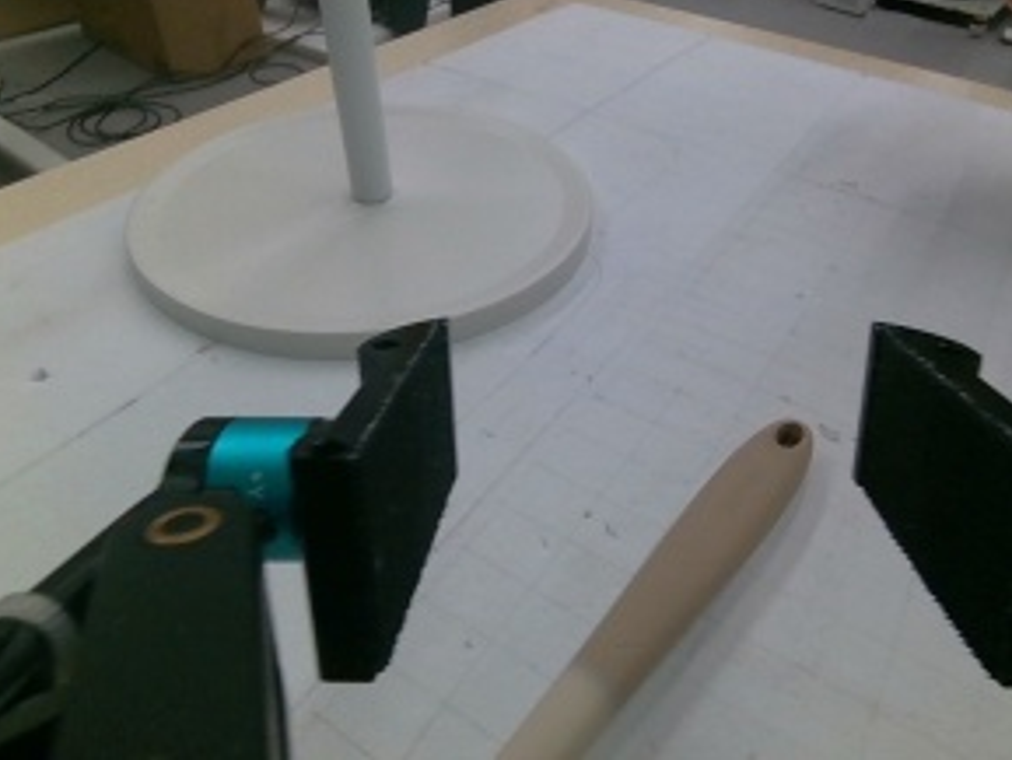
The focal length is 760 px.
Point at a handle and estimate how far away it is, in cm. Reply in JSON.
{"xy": [737, 506], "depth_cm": 22.9}
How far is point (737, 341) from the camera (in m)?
0.311
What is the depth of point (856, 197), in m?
0.412
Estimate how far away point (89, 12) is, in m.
2.088
